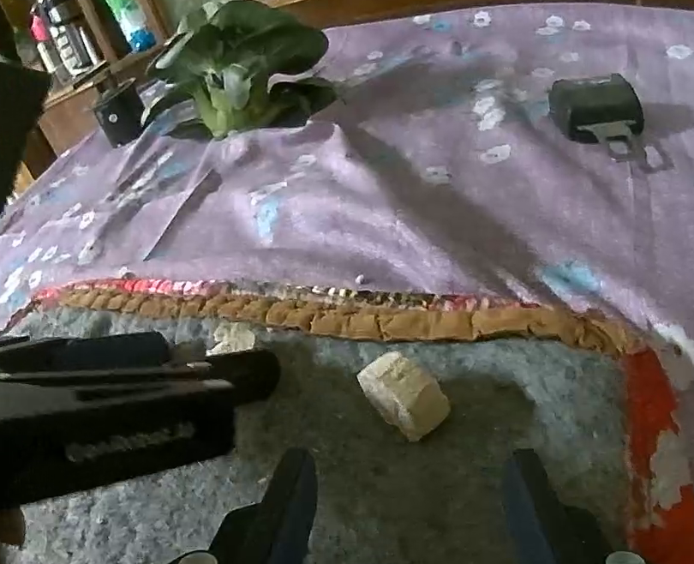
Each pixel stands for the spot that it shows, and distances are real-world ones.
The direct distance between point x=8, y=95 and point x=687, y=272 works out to 23.1 centimetres.
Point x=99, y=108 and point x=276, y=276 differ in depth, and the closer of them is point x=276, y=276.
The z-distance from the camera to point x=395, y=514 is 14.6 centimetres.
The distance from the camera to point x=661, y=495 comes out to 11.6 centimetres.
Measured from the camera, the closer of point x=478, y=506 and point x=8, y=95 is point x=8, y=95.
